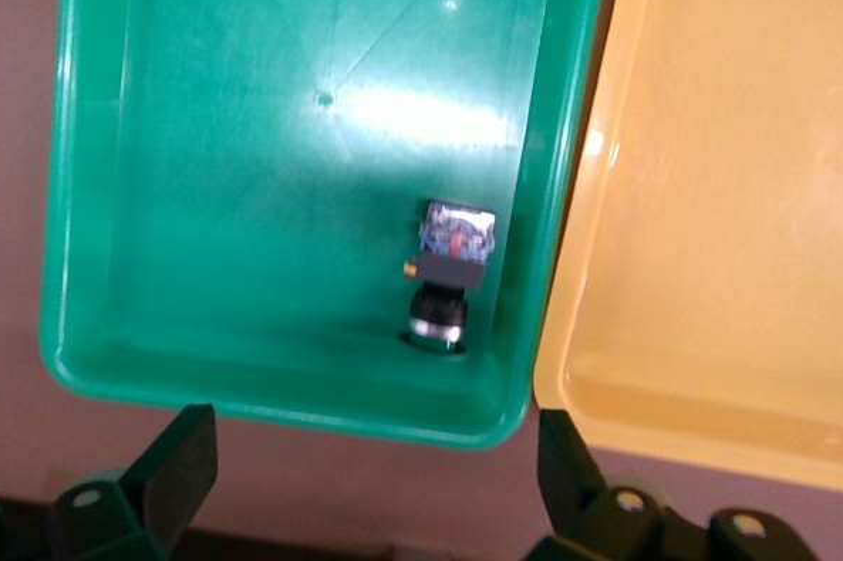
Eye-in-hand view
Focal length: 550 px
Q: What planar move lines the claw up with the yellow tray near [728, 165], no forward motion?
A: Right by 17.5 cm and up by 7.5 cm.
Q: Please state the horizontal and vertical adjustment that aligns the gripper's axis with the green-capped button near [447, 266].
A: Right by 2.5 cm and up by 2.6 cm.
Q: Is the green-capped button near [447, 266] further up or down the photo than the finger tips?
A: Up.
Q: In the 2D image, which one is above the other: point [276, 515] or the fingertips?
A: The fingertips.
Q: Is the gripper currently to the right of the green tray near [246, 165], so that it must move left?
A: Yes.
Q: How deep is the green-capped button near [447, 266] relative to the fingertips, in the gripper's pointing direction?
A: Approx. 10.7 cm.
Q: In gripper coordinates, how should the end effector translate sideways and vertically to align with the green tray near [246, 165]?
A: Left by 7.9 cm and up by 7.5 cm.
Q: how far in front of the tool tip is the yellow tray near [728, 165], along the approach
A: Approx. 13.2 cm.
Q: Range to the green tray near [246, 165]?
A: Approx. 28.9 cm.
